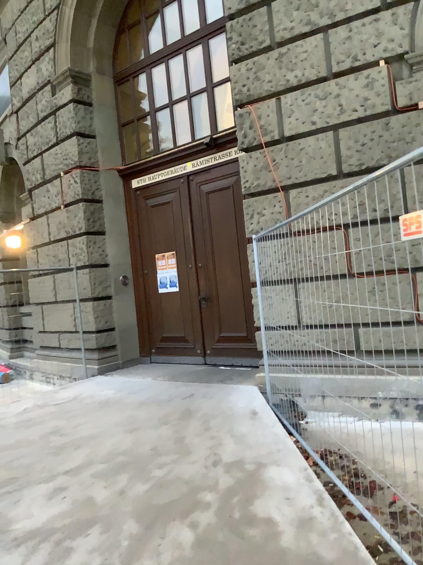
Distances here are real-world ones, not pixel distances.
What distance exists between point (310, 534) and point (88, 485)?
5.19 ft

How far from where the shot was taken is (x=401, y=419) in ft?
7.26

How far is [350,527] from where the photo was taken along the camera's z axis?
2811mm

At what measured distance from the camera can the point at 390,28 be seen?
4492 millimetres

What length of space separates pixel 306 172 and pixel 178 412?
280 cm

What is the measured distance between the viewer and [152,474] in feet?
11.0

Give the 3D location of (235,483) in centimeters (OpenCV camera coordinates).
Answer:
(17, 137, 310)

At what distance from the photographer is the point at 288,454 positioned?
3443 millimetres

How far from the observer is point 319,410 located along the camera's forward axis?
318 cm

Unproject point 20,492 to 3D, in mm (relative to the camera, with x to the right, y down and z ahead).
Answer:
(-1324, 1496, 3248)

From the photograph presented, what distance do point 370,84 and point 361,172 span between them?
2.85ft

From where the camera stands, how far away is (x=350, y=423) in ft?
8.69

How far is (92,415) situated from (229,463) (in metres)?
1.95

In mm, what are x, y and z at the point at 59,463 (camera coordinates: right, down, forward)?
(-1188, 1469, 3680)

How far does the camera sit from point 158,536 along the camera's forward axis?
255 cm

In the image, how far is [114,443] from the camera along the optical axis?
400 cm
